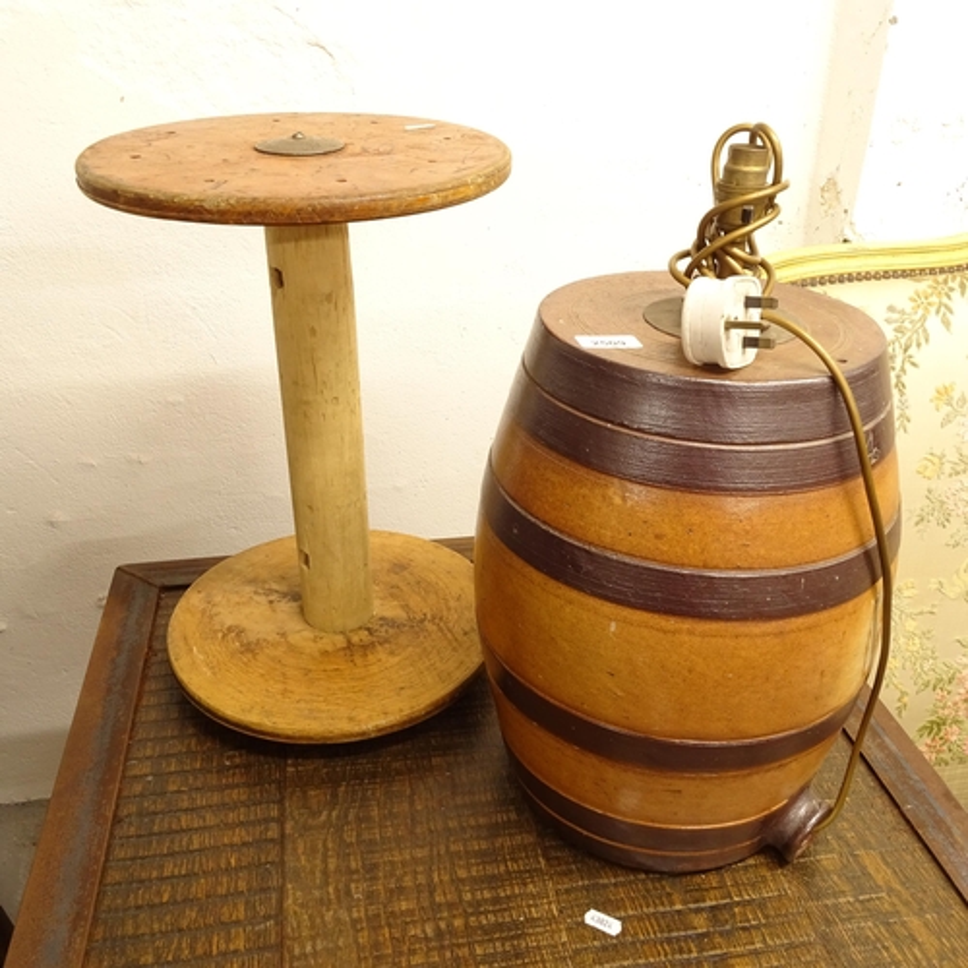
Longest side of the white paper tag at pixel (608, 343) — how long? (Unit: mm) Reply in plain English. Around 37 mm long.
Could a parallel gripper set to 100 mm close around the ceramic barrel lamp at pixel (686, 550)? no
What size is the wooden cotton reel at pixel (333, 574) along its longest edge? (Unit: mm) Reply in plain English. 429 mm end to end.
